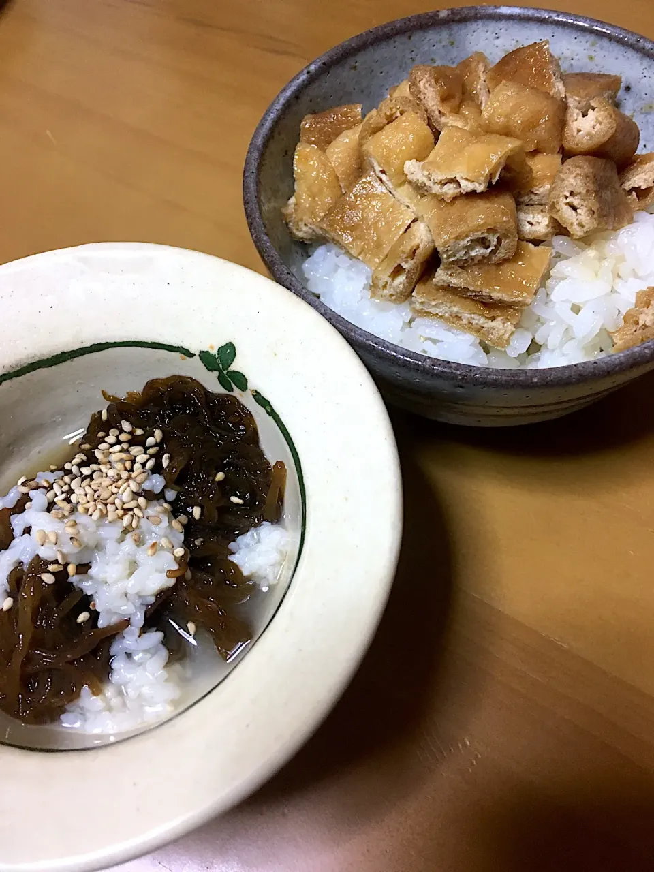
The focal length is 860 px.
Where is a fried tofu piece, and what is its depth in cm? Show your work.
Location: (466, 163)
Opposite edges: (407, 176), (524, 149)
Span in the image = sqrt((524 - 407)**2 + (176 - 149)**2) = 120 px
Real span ~ 3.2 cm
Distance = focal length * real span / span in the image = 860 * 3.2 / 120 = 22.9 cm
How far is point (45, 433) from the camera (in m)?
0.257
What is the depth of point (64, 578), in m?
0.223
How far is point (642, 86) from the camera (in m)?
0.270
